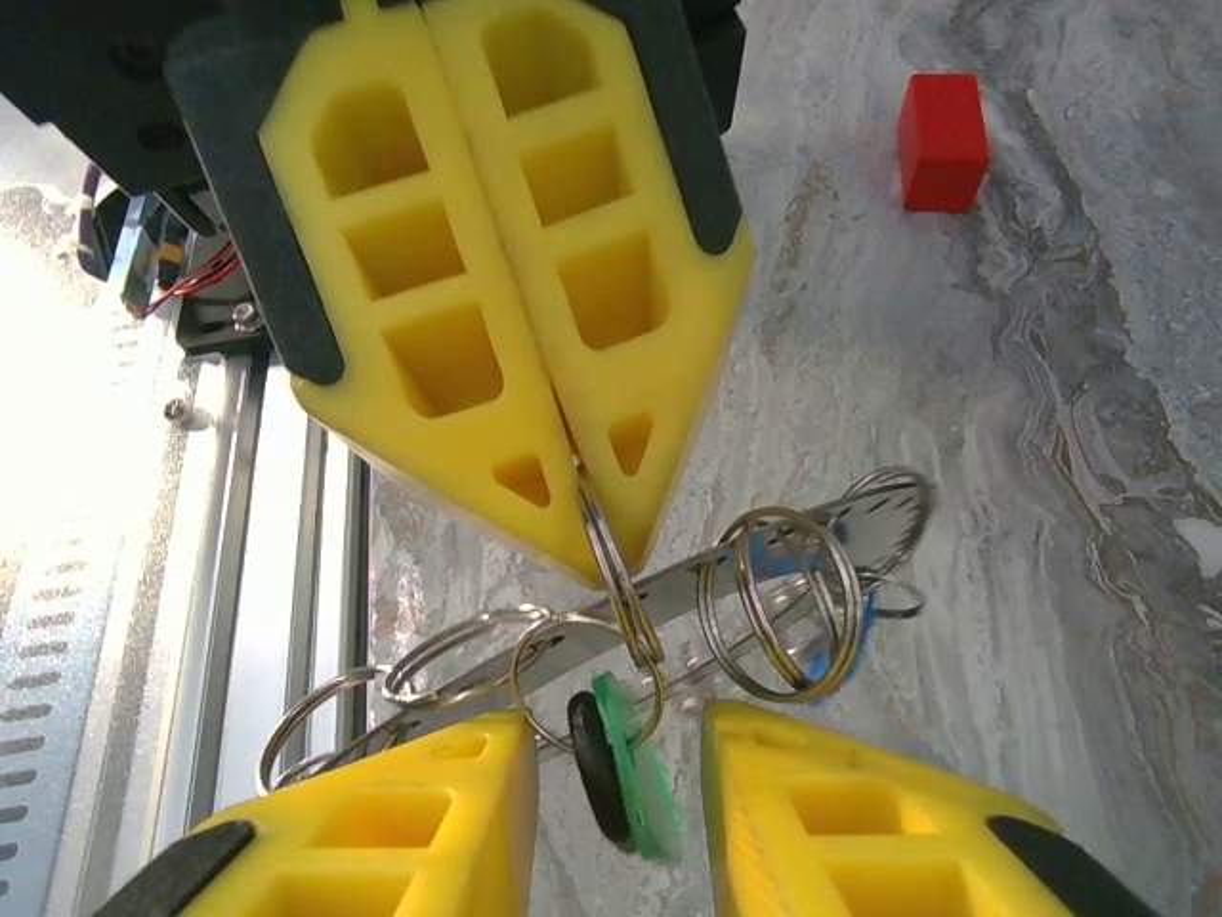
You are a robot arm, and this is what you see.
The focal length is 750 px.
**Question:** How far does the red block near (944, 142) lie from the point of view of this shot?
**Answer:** 31.9cm

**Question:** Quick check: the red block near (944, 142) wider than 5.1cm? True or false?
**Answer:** false

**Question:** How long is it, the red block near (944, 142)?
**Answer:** 6.4cm

